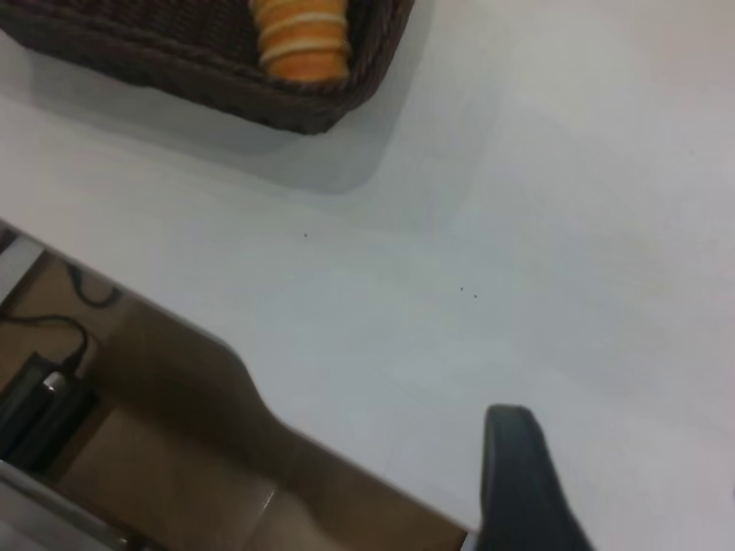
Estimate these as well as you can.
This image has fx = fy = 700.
1. I wonder if the surface at (x=703, y=77) is further away from the camera than the surface at (x=258, y=370). Write 1 for yes and 0 for no.
1
2. Let me know the depth of the surface at (x=430, y=311). Answer in centimetres. Tell me briefly.
The depth at the surface at (x=430, y=311) is 43.2 cm.
3. What's the z-distance of the surface at (x=677, y=504) from the camera? Answer in centimetres. Use a full sentence.
The z-distance from the camera to the surface at (x=677, y=504) is 39.9 cm.
4. The surface at (x=338, y=402) and the surface at (x=384, y=122): which is further from the camera? Use a full sentence.
Of the surface at (x=338, y=402) and the surface at (x=384, y=122), the more remote from the camera is the surface at (x=384, y=122).
5. Please report the distance between the lens and the surface at (x=318, y=390). Answer in centimetres. Use a full sentence.
The camera is separated from the surface at (x=318, y=390) by 41.1 cm.
